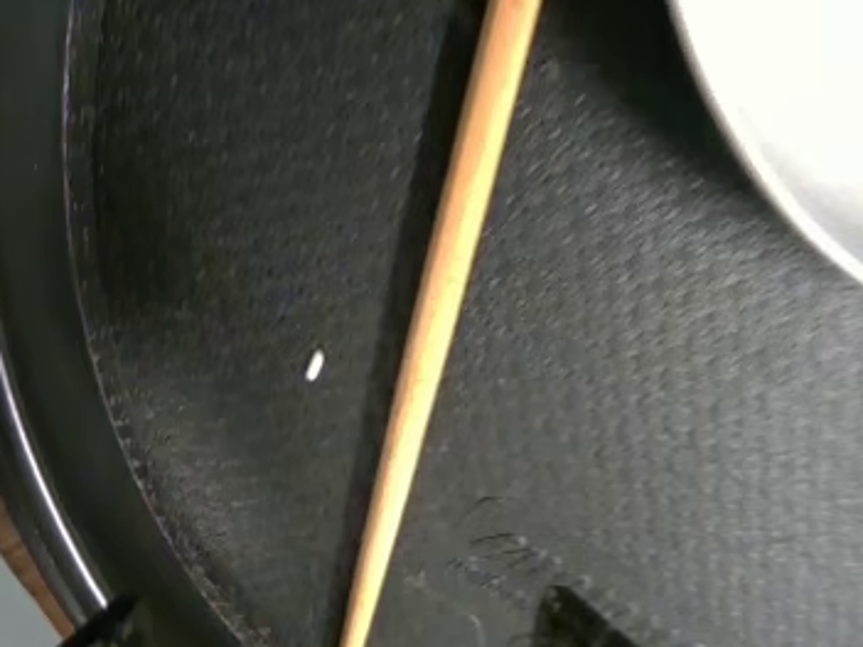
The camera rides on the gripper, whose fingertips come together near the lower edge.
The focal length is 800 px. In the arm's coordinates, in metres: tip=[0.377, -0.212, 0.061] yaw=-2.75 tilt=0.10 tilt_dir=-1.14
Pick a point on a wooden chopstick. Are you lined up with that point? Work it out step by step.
Wooden chopstick: pixel (451, 276)
Going straight down, the gripper lands at: (349, 403)
Offset right in the image: about 0.017 m
Offset up in the image: about 0.026 m
Image right, in the arm's axes = (cos(yaw), sin(yaw)) = (cos(-2.75), sin(-2.75)) = (-0.924, -0.382)
Image up, in the arm's axes = (-sin(yaw), cos(yaw)) = (0.382, -0.924)
Move = offset right * image right + offset up * image up = 0.017 * (-0.924, -0.382) + 0.026 * (0.382, -0.924) = (-0.006, -0.031) m
Goal = tip + move = (0.377, -0.212) + (-0.006, -0.031) = (0.371, -0.243) m
Distance to move = sqrt((-0.006)^2 + (-0.031)^2) = 0.032 m
Lined up (within 0.02 m)? 0.032 >= 0.02, so no
